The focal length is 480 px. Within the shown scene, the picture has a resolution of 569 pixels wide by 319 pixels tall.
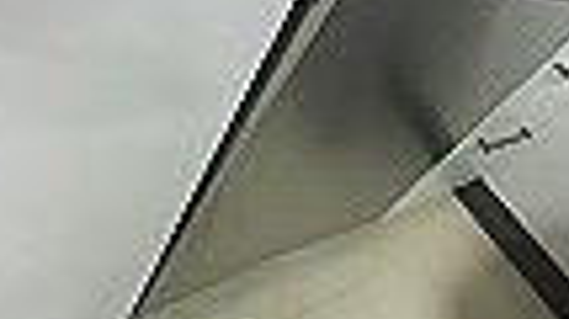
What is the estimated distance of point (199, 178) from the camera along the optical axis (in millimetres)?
519

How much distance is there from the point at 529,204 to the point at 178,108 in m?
1.253

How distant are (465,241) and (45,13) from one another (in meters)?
1.346

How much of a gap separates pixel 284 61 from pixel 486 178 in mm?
1206

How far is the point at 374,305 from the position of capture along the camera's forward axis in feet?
3.612

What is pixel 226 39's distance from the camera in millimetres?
356

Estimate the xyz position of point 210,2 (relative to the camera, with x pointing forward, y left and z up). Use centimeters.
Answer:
(32.1, 4.9, 10.4)

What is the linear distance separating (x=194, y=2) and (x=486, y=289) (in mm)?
1248

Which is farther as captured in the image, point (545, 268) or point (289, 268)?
point (545, 268)

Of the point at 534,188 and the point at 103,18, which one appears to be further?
the point at 534,188

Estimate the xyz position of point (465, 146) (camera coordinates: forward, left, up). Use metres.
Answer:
(1.015, -0.391, 0.029)

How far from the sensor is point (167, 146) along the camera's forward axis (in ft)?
1.423

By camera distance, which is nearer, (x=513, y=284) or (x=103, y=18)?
(x=103, y=18)

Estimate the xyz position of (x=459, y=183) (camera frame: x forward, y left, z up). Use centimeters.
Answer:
(141.1, -52.6, -7.2)

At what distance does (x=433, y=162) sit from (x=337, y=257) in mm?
333

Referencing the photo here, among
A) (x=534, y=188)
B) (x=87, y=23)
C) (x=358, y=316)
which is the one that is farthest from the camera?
(x=534, y=188)

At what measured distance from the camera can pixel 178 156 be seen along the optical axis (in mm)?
459

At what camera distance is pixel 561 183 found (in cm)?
127.7

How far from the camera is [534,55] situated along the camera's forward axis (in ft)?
2.449

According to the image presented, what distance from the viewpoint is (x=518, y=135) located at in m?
1.179

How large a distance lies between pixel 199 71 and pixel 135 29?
0.069 m

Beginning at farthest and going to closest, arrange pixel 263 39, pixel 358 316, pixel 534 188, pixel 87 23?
1. pixel 534 188
2. pixel 358 316
3. pixel 263 39
4. pixel 87 23

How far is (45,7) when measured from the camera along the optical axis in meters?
0.271
